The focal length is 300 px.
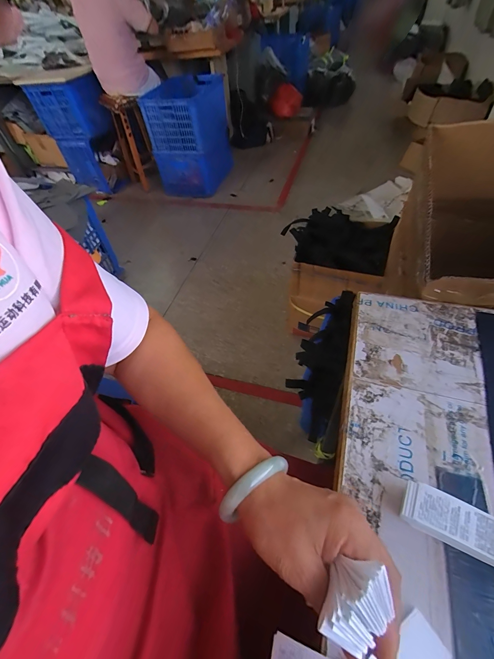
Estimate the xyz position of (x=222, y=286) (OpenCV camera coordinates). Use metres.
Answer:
(-0.135, -0.233, 1.605)

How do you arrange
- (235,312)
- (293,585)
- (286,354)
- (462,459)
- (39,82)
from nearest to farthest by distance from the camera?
(293,585) → (462,459) → (286,354) → (235,312) → (39,82)

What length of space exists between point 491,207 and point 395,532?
71.9cm

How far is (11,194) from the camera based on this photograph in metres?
0.189

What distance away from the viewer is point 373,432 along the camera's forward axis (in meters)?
0.320

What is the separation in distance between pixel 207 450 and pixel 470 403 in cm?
29.5

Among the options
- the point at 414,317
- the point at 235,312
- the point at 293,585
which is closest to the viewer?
the point at 293,585

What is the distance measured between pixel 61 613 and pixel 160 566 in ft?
0.310

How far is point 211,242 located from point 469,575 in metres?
1.875

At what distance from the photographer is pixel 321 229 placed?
44.27 inches

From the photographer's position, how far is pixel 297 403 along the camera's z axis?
3.780ft

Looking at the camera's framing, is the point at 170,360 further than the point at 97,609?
Yes

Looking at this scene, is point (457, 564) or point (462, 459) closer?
point (457, 564)

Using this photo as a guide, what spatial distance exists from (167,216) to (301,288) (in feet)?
4.770

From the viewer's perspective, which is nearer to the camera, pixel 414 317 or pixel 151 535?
pixel 151 535

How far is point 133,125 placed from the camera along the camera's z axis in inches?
82.11

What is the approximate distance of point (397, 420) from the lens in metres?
0.326

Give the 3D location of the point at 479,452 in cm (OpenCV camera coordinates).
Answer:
(23.6, 12.5, 30.0)

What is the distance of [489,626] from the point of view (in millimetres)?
221

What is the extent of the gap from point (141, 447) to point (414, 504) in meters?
0.268

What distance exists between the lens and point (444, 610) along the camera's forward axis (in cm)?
22.9

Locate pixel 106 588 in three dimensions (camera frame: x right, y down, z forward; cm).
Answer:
(-10.0, 18.5, 21.1)

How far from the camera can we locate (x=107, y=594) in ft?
0.691
